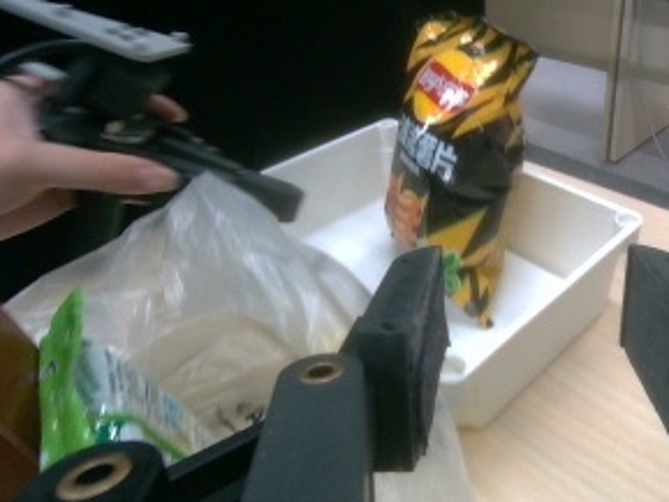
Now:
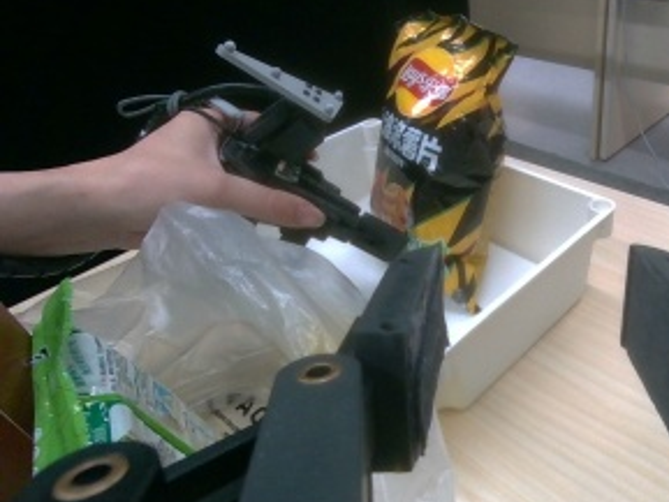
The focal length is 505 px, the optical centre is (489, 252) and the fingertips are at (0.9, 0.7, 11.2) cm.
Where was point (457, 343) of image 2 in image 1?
[474, 359]
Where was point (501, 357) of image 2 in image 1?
[519, 373]
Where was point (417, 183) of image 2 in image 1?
[432, 192]
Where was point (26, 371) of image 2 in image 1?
[33, 387]
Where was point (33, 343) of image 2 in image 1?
[40, 357]
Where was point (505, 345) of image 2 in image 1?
[524, 361]
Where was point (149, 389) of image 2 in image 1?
[159, 404]
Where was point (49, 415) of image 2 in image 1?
[57, 437]
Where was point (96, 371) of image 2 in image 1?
[105, 387]
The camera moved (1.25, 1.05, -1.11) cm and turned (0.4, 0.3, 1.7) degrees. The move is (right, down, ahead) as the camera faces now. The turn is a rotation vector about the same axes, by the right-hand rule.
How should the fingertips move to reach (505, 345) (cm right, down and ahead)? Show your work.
Same point in image 1: (524, 361)
Lens distortion: small
With the camera's turn undone = (524, 361) rotated by (-0.4, -0.3, -1.7) degrees = (525, 364)
Disparity in x = 525 − 505 = 20 px
Pixels from centre = 525 − 489 = 36 px
Depth = (focal length × move right − pixels from centre × move ahead) ÷ disparity = (505 × 1.25 − 36 × (-1.11)) ÷ 20 = (631.25 − (-39.96)) ÷ 20 = 671.21 ÷ 20 = 33.6 cm
Right of the camera = (x − centre x) × depth ÷ focal length = (505 − 489) × 33.6 ÷ 505 = 1.1 cm
Down from the camera = (y − centre y) × depth ÷ focal length = (345 − 252) × 33.6 ÷ 505 = 6.2 cm
From the fingertips = (right, down, depth) − fingertips = (1.1, 6.2, 33.6) − (0.9, 0.7, 11.2) = (0.2, 5.5, 22.4) cm
Between the fingers? no
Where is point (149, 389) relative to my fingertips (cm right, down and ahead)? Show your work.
Same point in image 1: (159, 404)
Lens distortion: small
With the camera's turn undone = (159, 404) rotated by (-0.4, -0.3, -1.7) degrees = (159, 418)
Disparity in y = 418 − 389 = 29 px
Pixels from centre = 418 − 252 = 166 px
Depth = (focal length × move down − pixels from centre × move ahead) ÷ disparity = (505 × 1.05 − 166 × (-1.11)) ÷ 29 = (530.25 − (-184.26)) ÷ 29 = 714.51 ÷ 29 = 24.6 cm
Right of the camera ≈ -16.8 cm
Down from the camera ≈ 6.8 cm
From the fingertips = (right, down, depth) − fingertips = (-16.8, 6.8, 24.6) − (0.9, 0.7, 11.2) = (-17.7, 6.1, 13.4) cm
Between the fingers? no
